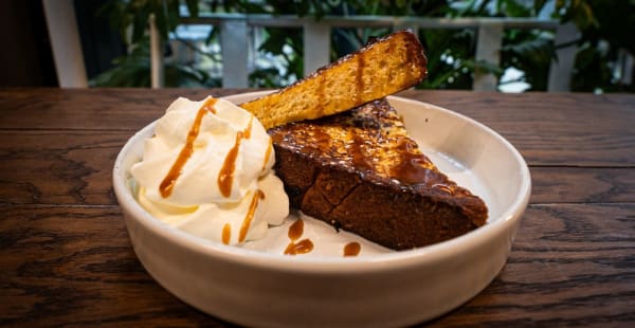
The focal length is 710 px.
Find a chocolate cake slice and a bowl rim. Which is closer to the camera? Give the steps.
Chocolate cake slice: at (373, 179), depth ≈ 32.8 cm
Bowl rim: at (328, 261), depth ≈ 26.0 cm
Compare the depths: 26.0 < 32.8
Answer: bowl rim
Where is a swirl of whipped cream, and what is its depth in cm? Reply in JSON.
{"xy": [211, 171], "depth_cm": 31.8}
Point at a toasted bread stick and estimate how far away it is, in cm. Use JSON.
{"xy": [346, 82], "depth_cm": 38.7}
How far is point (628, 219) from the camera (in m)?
0.353
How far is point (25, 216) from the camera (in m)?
0.345
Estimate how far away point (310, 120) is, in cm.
39.1
